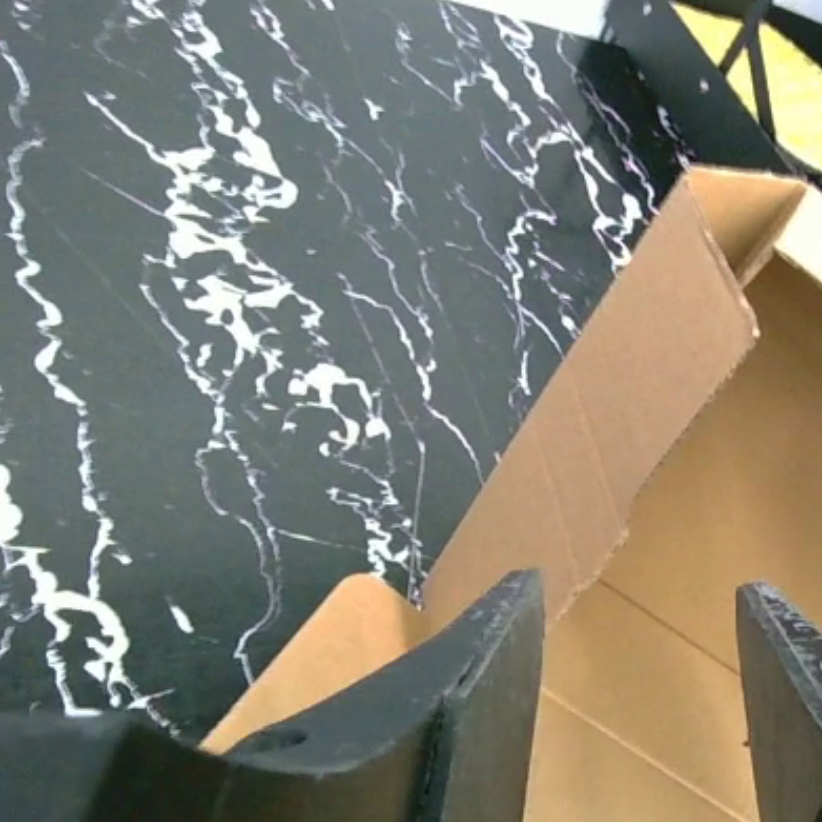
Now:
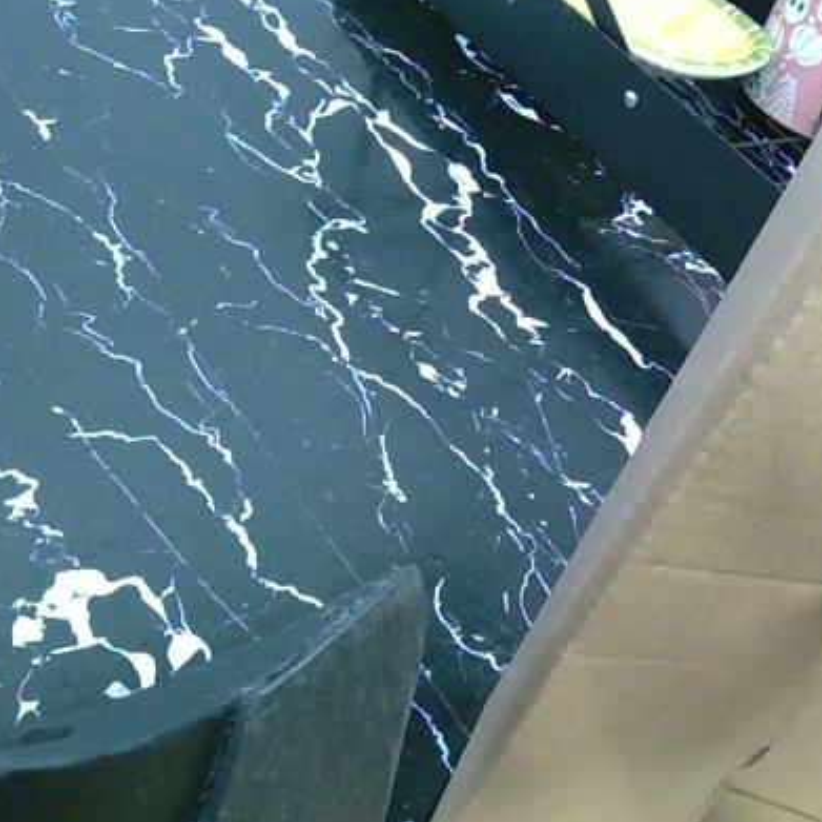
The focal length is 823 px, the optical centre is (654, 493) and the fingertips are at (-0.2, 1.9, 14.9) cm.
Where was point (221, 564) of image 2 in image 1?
[408, 390]
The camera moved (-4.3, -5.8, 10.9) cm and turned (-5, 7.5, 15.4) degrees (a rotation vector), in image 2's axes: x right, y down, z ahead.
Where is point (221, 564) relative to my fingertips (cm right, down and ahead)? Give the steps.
Match in image 1: (408, 390)
Lens distortion: small
Without the rotation = (408, 390) rotated by (5, -7.5, -15.4) degrees = (252, 399)
Parallax in y = 399 - 564 = -165 px
Pixels from centre = 399 - 493 = -94 px
Depth = (focal length × move down - pixels from centre × move ahead) / parallax = (823 × (-5.8) - (-94) × 10.9) / (-165) = (-4773.4 - (-1024.6)) / (-165) = -3748.8 / (-165) = 22.7 cm
Right of the camera ≈ -12.1 cm
Down from the camera ≈ 2.0 cm
From the fingertips = (right, down, depth) - fingertips = (-12.1, 2.0, 22.7) - (-0.2, 1.9, 14.9) = (-11.9, 0.1, 7.8) cm
Would the fingertips close on that exact spot? no
